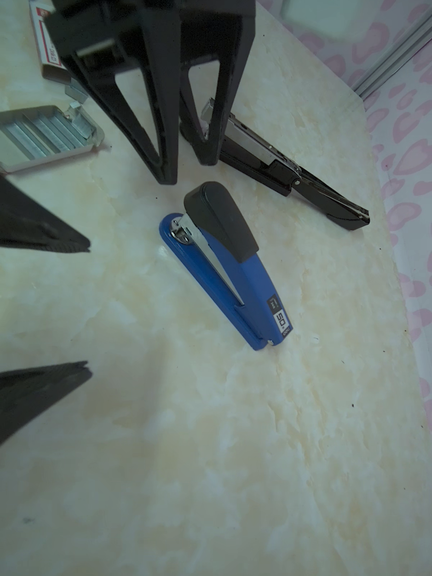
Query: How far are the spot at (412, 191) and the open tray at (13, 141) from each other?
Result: 60.7 cm
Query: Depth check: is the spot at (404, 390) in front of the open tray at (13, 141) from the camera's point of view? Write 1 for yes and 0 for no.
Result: 0
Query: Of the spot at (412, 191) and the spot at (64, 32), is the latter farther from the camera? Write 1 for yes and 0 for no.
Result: 0
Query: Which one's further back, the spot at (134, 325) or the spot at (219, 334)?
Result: The spot at (219, 334)
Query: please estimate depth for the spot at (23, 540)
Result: 12.2 cm
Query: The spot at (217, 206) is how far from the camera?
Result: 18.4 cm
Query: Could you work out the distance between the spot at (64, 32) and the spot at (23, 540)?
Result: 26.4 cm
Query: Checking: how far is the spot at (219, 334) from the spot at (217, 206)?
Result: 11.1 cm
